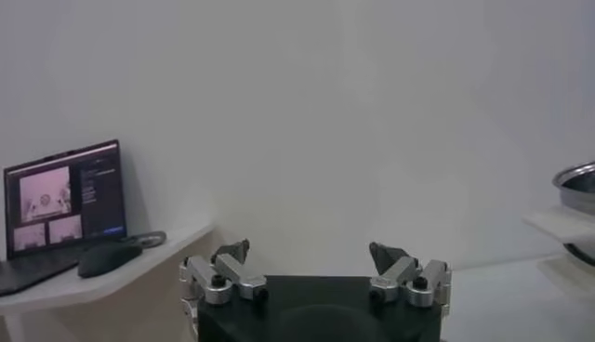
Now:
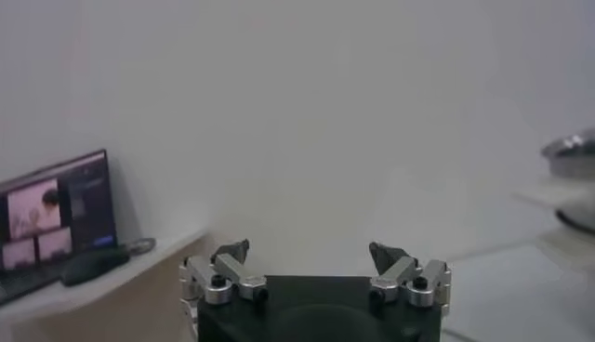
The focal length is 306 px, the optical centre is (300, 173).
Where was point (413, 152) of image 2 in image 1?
[422, 162]
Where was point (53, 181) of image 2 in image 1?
[65, 169]
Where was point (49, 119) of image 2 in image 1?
[62, 106]
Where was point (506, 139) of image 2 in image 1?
[515, 155]
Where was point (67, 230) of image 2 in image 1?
[77, 216]
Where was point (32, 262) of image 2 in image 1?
[41, 245]
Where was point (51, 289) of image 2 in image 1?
[65, 278]
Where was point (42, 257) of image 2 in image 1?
[52, 241]
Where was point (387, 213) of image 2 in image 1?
[392, 219]
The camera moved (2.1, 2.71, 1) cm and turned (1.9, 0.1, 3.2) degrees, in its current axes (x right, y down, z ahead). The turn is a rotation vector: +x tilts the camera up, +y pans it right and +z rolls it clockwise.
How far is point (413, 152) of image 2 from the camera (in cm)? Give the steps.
In image 1: (422, 162)
Lens distortion: small
Corrected for the turn = (422, 162) rotated by (-1.9, -0.1, -3.2) degrees = (421, 165)
Shift in y = 165 − 152 = 13 px
Pixels from centre = 165 − 173 = -8 px
Depth = (focal length × move down − pixels from centre × move ahead) ÷ shift = (306 × 2.71 − (-8) × 1) ÷ 13 = (829.26 − (-8)) ÷ 13 = 837.26 ÷ 13 = 64.4 cm
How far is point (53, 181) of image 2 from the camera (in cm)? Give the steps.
In image 1: (65, 169)
Lens distortion: small
Corrected for the turn = (65, 169) rotated by (-1.9, -0.1, -3.2) degrees = (64, 192)
Shift in x = 64 − 53 = 11 px
Pixels from centre = 64 − 300 = -236 px
Depth = (focal length × move right − pixels from centre × move ahead) ÷ shift = (306 × 2.1 − (-236) × 1) ÷ 11 = (642.6 − (-236)) ÷ 11 = 878.6 ÷ 11 = 79.9 cm
